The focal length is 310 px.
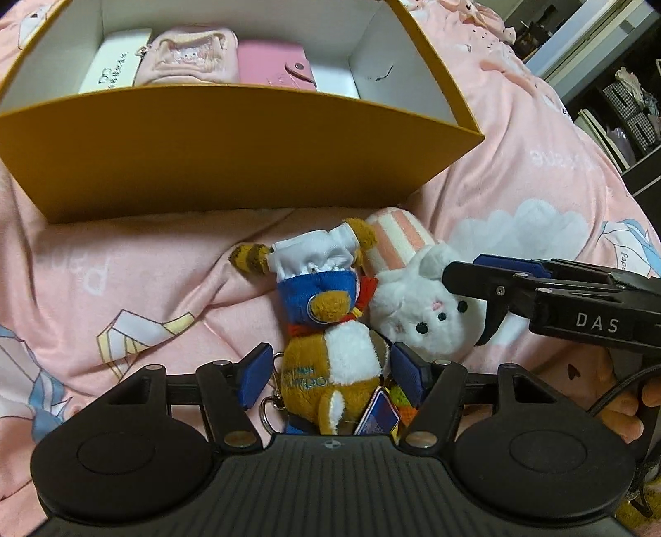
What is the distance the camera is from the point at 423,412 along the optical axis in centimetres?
6.9

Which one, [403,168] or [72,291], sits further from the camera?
[403,168]

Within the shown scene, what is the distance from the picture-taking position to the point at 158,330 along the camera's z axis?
142 millimetres

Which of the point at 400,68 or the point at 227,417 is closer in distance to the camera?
the point at 227,417

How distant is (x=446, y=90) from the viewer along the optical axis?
188 millimetres

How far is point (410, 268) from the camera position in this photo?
178mm

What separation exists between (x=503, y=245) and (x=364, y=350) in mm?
144

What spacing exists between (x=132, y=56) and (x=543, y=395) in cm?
32.0

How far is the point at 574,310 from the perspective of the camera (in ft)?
0.34

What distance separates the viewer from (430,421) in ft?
0.21

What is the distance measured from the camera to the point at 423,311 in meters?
0.17

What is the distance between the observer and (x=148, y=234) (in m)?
0.16

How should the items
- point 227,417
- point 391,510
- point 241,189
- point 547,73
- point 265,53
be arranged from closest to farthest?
1. point 391,510
2. point 227,417
3. point 241,189
4. point 265,53
5. point 547,73

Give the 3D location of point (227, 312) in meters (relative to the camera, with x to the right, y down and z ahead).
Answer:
(-0.058, 0.022, 0.166)

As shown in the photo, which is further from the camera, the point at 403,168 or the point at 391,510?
the point at 403,168

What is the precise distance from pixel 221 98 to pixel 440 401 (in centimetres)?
13.1

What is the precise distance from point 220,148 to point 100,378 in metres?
0.14

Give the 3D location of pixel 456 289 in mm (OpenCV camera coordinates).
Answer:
(70, 9, 162)

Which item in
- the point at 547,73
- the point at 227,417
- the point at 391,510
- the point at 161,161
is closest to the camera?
the point at 391,510

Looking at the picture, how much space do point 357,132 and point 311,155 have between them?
29mm

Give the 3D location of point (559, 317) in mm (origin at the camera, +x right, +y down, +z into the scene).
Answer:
(103, 20, 110)

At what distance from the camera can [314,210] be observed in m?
0.22

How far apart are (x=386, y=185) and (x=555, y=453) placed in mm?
200
